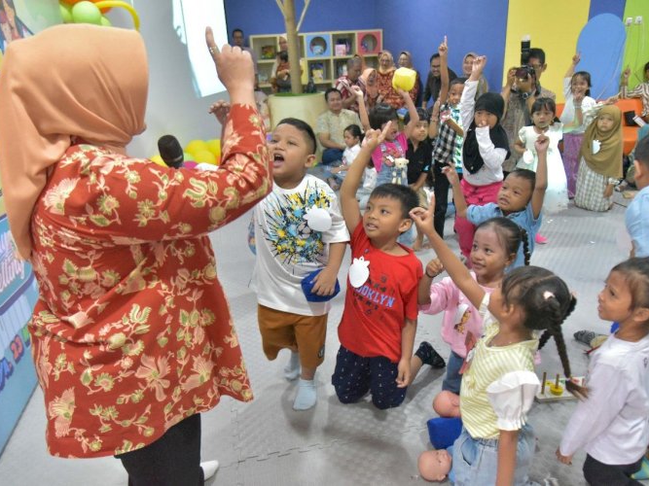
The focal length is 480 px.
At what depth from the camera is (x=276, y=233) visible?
6.36ft

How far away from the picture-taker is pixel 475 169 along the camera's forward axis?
3108 mm

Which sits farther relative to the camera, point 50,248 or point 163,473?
point 163,473

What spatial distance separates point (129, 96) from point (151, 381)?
0.60 m

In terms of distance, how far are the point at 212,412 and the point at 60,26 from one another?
1.74 meters

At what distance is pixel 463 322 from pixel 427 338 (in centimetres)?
71

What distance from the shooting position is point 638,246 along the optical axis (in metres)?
1.73

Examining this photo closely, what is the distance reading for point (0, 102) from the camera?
89 cm

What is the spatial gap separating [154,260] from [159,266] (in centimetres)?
2

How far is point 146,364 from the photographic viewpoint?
104cm

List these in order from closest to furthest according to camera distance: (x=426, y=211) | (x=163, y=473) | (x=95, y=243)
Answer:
(x=95, y=243), (x=163, y=473), (x=426, y=211)

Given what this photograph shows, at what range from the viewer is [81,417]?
102 cm

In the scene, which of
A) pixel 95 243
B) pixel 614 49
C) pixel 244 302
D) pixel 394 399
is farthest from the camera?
pixel 614 49

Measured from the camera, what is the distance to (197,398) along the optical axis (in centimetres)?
115

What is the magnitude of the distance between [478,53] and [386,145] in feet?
12.1

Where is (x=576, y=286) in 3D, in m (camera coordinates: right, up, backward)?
(1.64, -0.28, -3.11)

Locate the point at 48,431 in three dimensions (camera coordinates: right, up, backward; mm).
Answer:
(-604, -411, -1059)

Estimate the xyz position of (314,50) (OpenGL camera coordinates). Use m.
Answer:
(-0.18, 3.64, -9.07)

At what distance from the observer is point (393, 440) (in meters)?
1.97

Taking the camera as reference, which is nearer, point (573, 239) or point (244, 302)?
point (244, 302)

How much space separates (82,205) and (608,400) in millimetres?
1557

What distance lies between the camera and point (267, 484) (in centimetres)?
180

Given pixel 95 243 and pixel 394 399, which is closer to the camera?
pixel 95 243
